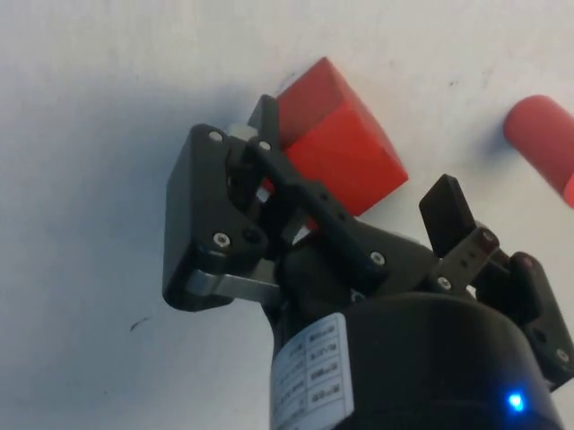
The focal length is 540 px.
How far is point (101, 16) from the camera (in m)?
0.227
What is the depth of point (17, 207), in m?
0.277
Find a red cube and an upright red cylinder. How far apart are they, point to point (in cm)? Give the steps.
Red cube: at (332, 117), depth ≈ 21.5 cm
Upright red cylinder: at (543, 134), depth ≈ 25.8 cm
Difference across the image ≈ 10.2 cm
Depth difference = 25.8 - 21.5 = 4.3 cm
Total distance = sqrt(difference across the image^2 + depth difference^2) = sqrt(10.2^2 + 4.3^2) = 11.1 cm
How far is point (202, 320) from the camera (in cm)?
34.2
